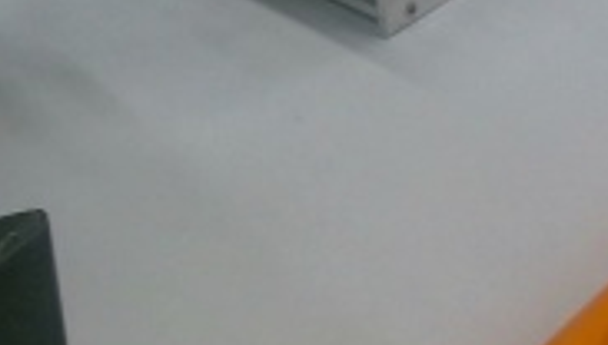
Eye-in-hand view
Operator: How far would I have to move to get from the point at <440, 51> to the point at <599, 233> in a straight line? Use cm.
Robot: 12.3 cm
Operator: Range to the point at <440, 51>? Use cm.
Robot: 33.0 cm
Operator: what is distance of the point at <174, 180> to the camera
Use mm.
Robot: 288 mm
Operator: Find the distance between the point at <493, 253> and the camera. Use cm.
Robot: 23.9 cm
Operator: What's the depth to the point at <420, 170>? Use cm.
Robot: 27.4 cm
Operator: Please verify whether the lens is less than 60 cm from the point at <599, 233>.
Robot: yes
